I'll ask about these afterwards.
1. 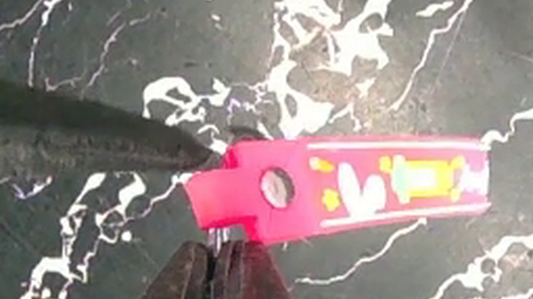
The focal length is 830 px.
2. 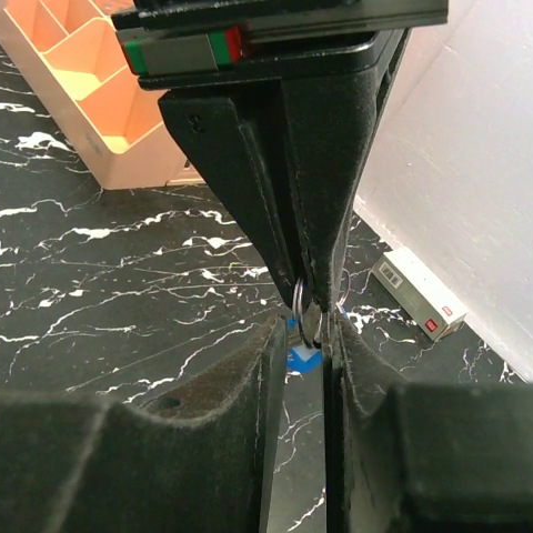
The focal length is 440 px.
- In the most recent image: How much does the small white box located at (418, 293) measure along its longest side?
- Roughly 120 mm.
